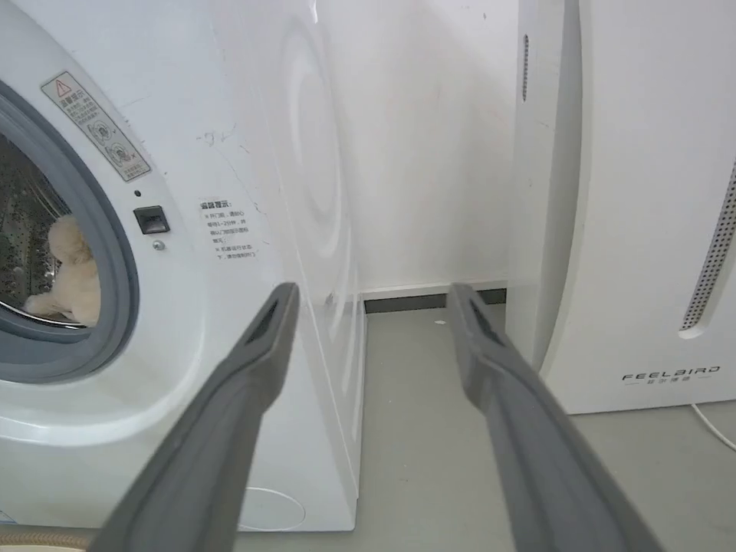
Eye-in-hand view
Operator: What's the camera's distance to pixel x=346, y=478? Tell me briefly.
Robot: Somewhere near 47.4 cm.
Operator: How far away does pixel x=374, y=297 sit from the point where this was shot? Tell me briefly.
Robot: Depth: 94.1 cm.
Operator: Depth to pixel x=343, y=319, please. Answer in a sentence.
Robot: Pixel x=343, y=319 sits about 57.4 cm away.
Operator: Estimate how far pixel x=70, y=110 lies from pixel x=374, y=297 in the physical scene. Answer in a sentence.
Robot: My estimate is 74.1 cm.
Operator: distance from camera to pixel x=183, y=218? Tell me briefly.
Robot: Depth: 27.3 cm.
Operator: What's the depth of pixel x=404, y=243 in this frame? Tell me briefly.
Robot: Depth: 85.7 cm.
Operator: the depth at pixel x=708, y=277? Answer in a sentence.
Robot: Its depth is about 46.7 cm.
Operator: Pixel x=183, y=218 and pixel x=404, y=243: distance? Tell me briefly.
Robot: Roughly 62.4 cm.
